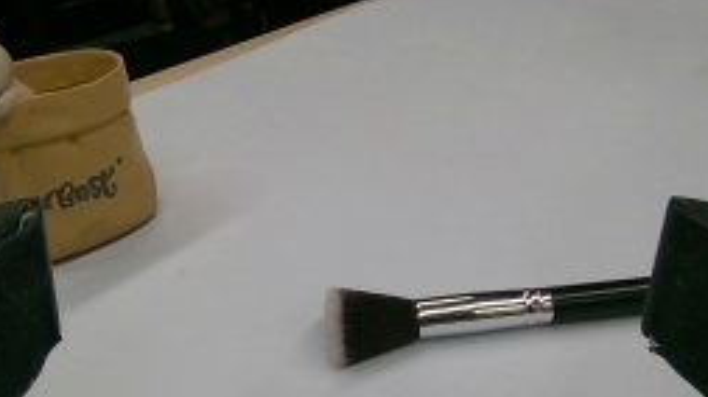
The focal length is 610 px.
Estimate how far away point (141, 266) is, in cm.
27.2
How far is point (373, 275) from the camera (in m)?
0.250
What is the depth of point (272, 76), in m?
0.477
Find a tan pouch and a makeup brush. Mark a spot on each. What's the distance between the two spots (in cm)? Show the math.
Tan pouch: pixel (57, 155), depth ≈ 25.7 cm
Makeup brush: pixel (379, 322), depth ≈ 20.8 cm
Difference in the image plane ≈ 14.5 cm
Depth difference = 25.7 - 20.8 = 4.9 cm
Total distance = √(difference in the image plane² + depth difference²) = √(14.5² + 4.9²) = 15.3 cm
